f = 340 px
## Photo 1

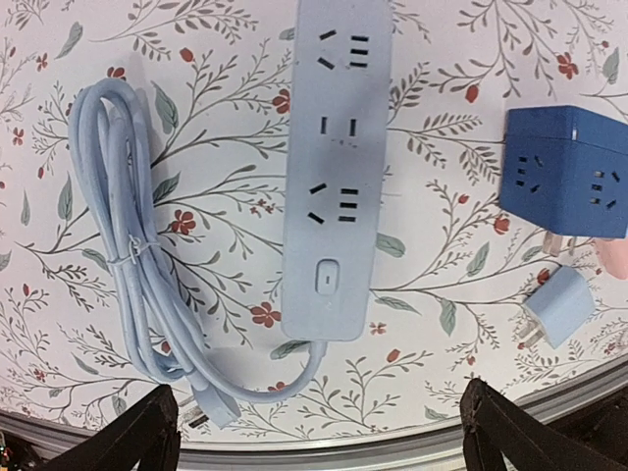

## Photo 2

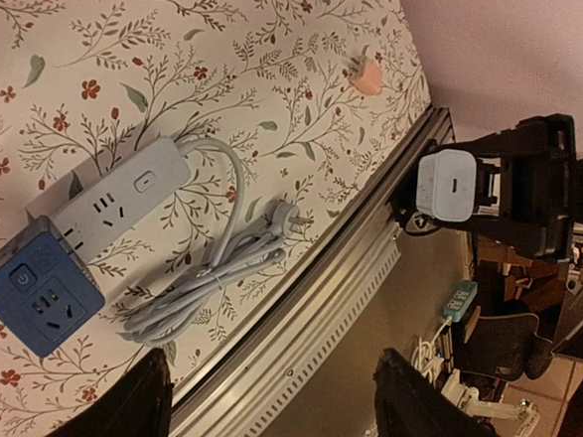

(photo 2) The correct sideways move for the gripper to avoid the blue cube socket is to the right.
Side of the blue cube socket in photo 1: right.
